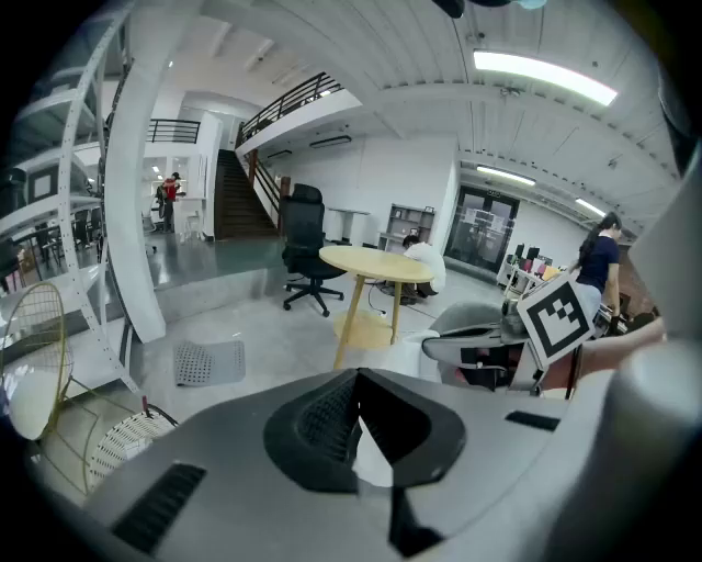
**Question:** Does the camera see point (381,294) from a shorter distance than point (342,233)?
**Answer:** yes

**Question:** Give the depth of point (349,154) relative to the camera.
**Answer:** about 3.32 m

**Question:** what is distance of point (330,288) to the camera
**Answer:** about 2.09 m

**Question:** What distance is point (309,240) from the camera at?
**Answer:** about 1.61 m

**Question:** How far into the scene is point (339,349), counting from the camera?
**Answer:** about 0.86 m

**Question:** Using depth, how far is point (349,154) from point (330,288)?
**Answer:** about 3.39 m

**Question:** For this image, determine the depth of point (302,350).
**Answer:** about 1.08 m

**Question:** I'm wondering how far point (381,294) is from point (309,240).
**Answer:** about 1.13 m

